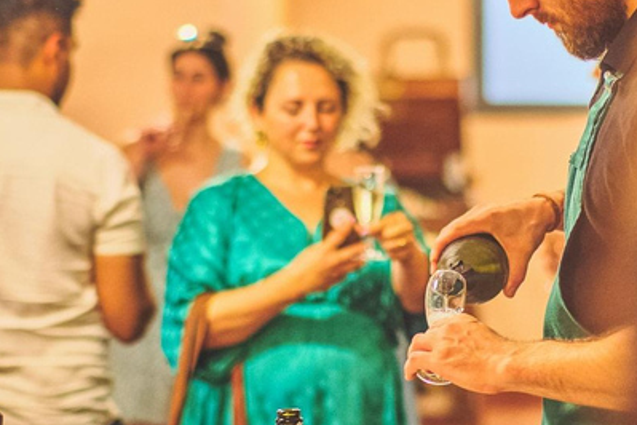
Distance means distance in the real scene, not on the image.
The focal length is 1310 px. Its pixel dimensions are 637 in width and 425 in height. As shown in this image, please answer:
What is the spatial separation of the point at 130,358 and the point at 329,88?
136 centimetres

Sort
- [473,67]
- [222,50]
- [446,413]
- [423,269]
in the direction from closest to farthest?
[423,269]
[222,50]
[446,413]
[473,67]

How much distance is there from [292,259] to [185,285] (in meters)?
0.23

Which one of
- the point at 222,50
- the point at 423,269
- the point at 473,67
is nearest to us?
the point at 423,269

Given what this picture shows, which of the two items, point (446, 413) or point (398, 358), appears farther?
point (446, 413)

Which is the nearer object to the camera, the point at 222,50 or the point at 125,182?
the point at 125,182

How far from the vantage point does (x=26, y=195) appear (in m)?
3.08

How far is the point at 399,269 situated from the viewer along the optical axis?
9.00 ft

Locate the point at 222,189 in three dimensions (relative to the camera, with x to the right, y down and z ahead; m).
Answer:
(-0.21, -0.05, 2.90)

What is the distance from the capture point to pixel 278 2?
24.2 ft

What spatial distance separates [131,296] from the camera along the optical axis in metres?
3.13

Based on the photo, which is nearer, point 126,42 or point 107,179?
point 107,179

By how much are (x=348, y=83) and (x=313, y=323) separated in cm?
63

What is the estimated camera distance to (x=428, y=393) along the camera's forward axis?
286 inches

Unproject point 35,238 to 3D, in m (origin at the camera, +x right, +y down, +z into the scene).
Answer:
(-0.65, 0.06, 3.08)

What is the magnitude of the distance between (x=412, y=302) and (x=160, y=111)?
6.95 ft

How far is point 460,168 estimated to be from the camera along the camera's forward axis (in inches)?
289

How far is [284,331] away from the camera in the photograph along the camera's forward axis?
274cm

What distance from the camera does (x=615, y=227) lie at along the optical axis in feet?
5.00

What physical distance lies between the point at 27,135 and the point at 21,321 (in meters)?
0.44

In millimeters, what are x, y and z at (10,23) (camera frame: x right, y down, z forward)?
(-718, -441, 3134)

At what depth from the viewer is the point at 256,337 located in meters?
2.74

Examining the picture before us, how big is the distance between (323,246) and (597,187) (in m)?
1.14
